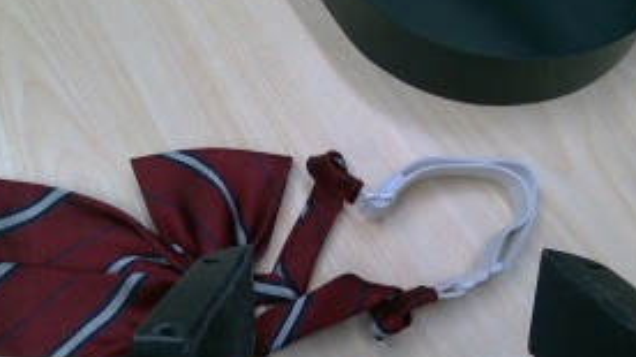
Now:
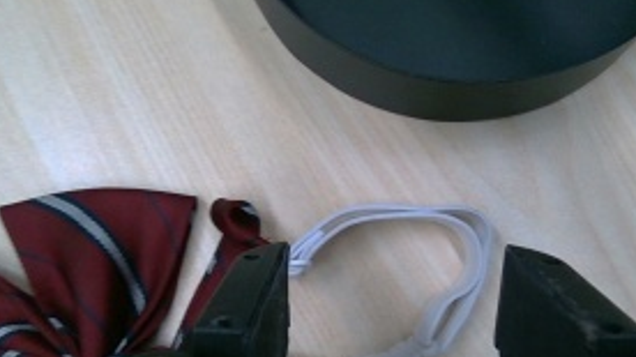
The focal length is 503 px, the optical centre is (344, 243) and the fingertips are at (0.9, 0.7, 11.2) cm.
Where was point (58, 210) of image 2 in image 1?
[182, 162]
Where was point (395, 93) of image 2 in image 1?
[453, 75]
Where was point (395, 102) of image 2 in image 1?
[450, 88]
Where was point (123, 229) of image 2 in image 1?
[232, 179]
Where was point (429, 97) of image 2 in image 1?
[477, 80]
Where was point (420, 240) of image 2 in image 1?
[476, 192]
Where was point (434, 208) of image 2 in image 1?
[491, 160]
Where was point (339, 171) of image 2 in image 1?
[407, 141]
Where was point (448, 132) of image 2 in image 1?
[492, 114]
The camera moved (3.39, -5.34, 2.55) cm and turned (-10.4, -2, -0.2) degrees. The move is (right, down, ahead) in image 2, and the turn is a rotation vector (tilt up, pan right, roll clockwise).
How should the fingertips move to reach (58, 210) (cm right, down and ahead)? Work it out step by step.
Match in image 1: (182, 162)
Lens distortion: small
Without the rotation = (182, 162) rotated by (10.4, 2, 0.2) degrees = (195, 65)
Disparity in y = 65 − 210 = -145 px
Pixels from centre = 65 − 243 = -178 px
Depth = (focal length × move down − pixels from centre × move ahead) / disparity = (503 × (-5.34) − (-178) × 2.55) / (-145) = (-2686.02 − (-453.9)) / (-145) = -2232.12 / (-145) = 15.4 cm
Right of the camera = (x − centre x) × depth / focal length = (58 − 344) × 15.4 / 503 = -8.8 cm
Down from the camera = (y − centre y) × depth / focal length = (210 − 243) × 15.4 / 503 = -1.0 cm
Offset = (right, down, depth) − fingertips = (-8.8, -1.0, 15.4) − (0.9, 0.7, 11.2) = (-9.7, -1.7, 4.2) cm
Between the fingers? no
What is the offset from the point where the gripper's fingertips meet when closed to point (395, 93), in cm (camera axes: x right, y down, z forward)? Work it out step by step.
Match in image 1: (453, 75)
Lens distortion: small
Without the rotation = (453, 75) rotated by (10.4, 2, 0.2) degrees = (482, -36)
Disparity in y = -36 − 93 = -129 px
Pixels from centre = -36 − 243 = -279 px
Depth = (focal length × move down − pixels from centre × move ahead) / disparity = (503 × (-5.34) − (-279) × 2.55) / (-129) = (-2686.02 − (-711.45)) / (-129) = -1974.57 / (-129) = 15.3 cm
Right of the camera = (x − centre x) × depth / focal length = (395 − 344) × 15.3 / 503 = 1.6 cm
Down from the camera = (y − centre y) × depth / focal length = (93 − 243) × 15.3 / 503 = -4.6 cm
Offset = (right, down, depth) − fingertips = (1.6, -4.6, 15.3) − (0.9, 0.7, 11.2) = (0.7, -5.3, 4.1) cm
Between the fingers? no
